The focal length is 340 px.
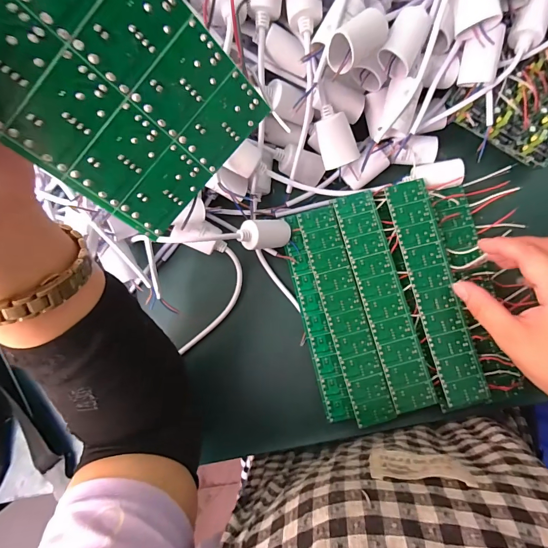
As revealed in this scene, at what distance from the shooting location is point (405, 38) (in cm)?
26.4

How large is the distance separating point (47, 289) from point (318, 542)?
0.585ft

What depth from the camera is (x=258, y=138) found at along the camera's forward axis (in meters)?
0.310

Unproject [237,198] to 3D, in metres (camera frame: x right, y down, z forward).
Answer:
(-0.034, -0.070, 0.317)

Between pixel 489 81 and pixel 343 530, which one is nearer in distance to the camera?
pixel 343 530

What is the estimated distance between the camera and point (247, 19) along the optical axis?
0.914ft

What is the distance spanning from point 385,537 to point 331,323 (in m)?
0.168

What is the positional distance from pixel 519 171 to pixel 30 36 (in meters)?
0.425

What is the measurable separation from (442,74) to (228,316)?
11.59 inches

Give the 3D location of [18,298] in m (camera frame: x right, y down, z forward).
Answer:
(-0.106, 0.010, 0.142)

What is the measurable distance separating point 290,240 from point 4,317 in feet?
0.794

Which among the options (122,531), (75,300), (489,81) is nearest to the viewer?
(75,300)

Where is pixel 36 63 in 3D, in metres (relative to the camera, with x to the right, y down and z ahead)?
(-0.071, -0.063, 0.102)

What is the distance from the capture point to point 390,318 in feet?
1.024

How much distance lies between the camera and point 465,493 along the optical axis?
19.4 centimetres

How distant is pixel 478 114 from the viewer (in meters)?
0.322

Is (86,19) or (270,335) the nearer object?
(86,19)

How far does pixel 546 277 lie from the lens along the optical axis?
0.239m

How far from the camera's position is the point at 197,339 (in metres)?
0.345

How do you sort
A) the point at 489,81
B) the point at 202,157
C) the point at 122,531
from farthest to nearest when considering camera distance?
the point at 489,81 → the point at 122,531 → the point at 202,157

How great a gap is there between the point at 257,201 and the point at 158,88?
229mm

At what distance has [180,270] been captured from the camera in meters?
0.365

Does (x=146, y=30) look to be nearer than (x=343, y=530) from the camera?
Yes
